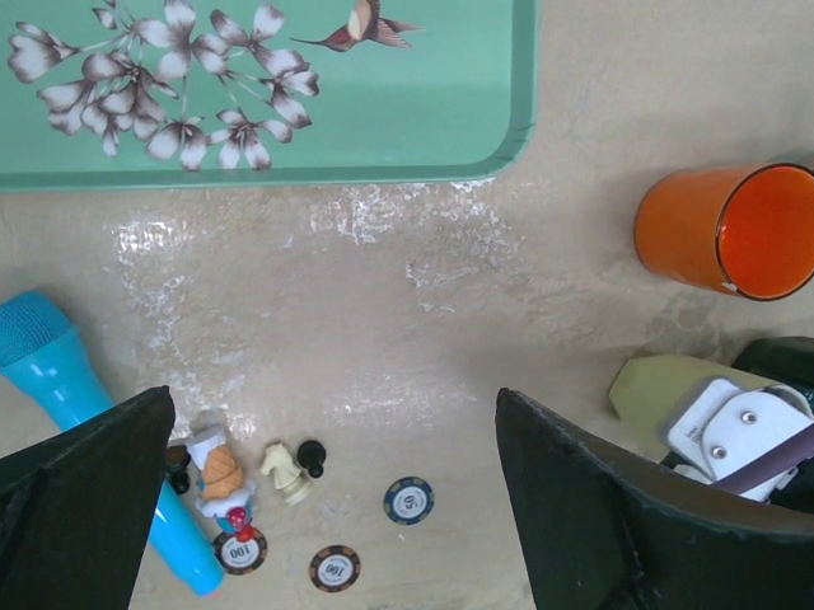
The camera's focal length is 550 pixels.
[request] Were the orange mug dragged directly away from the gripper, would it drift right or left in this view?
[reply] Right
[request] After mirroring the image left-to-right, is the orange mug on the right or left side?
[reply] Left
